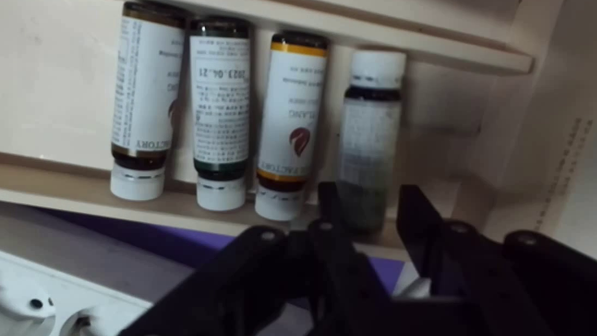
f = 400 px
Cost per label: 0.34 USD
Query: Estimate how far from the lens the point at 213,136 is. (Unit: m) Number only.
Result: 0.163
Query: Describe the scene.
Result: Four small dark bottles with white caps and printed labels sit in a row in a light-coloured box or tray. A black gripper reaches in from the bottom, with its fingers around the rightmost bottle. A purple surface and a white object with round shapes are visible at the lower left.
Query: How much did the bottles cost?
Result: Can't tell from the photo.
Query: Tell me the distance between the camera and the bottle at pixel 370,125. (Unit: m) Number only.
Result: 0.161
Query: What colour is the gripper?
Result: Black.
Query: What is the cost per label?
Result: The cost per label is 0.34 USD.
